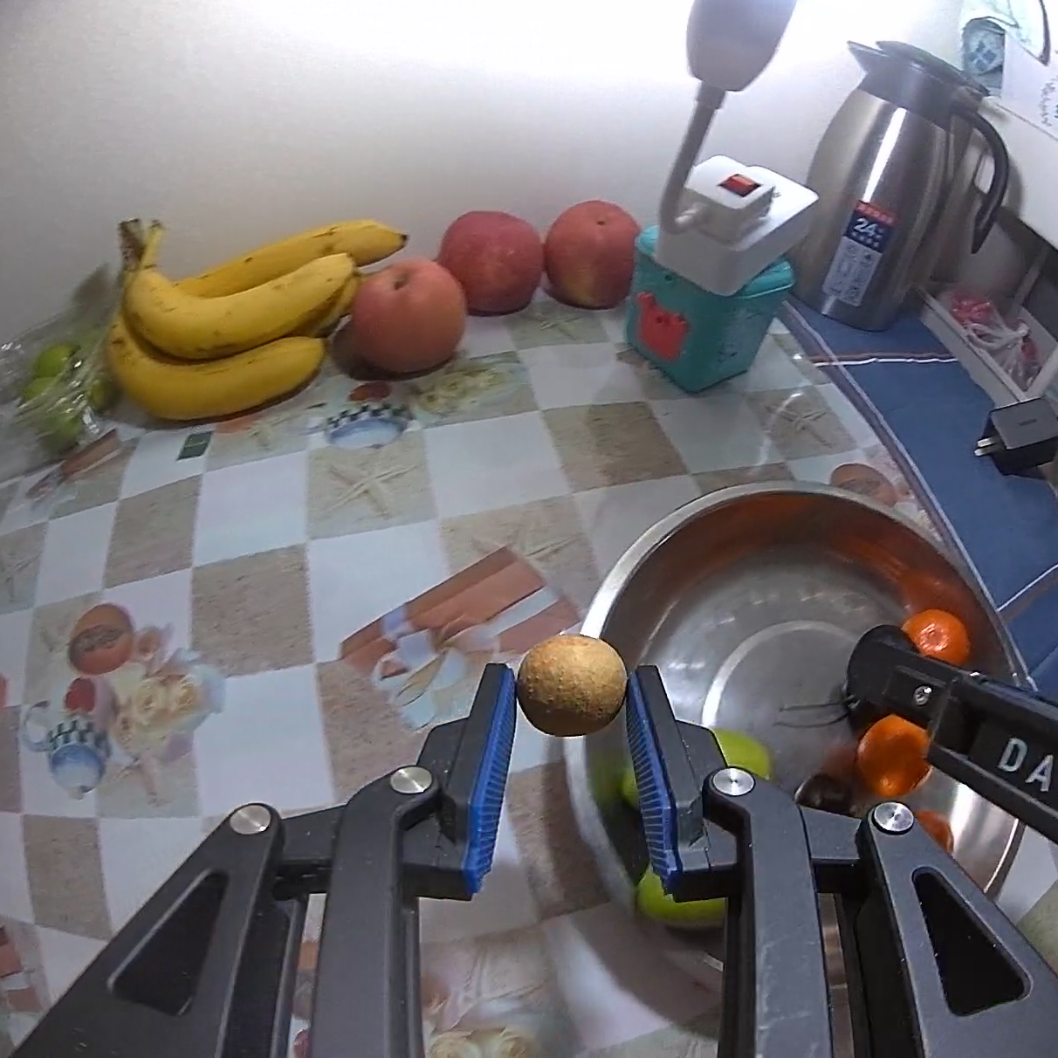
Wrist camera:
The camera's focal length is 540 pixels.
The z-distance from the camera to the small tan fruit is 0.11m.
